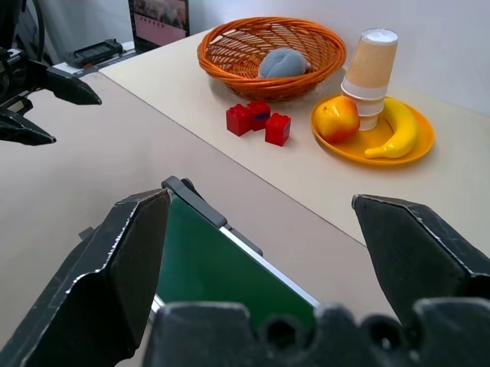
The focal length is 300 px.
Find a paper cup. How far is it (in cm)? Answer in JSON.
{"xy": [366, 79], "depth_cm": 44.0}
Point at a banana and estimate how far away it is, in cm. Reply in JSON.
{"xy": [402, 121], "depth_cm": 45.9}
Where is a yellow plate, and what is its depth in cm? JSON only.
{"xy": [353, 147], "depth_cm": 46.4}
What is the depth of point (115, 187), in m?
0.413
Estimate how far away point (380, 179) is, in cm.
42.5
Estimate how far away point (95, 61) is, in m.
1.039
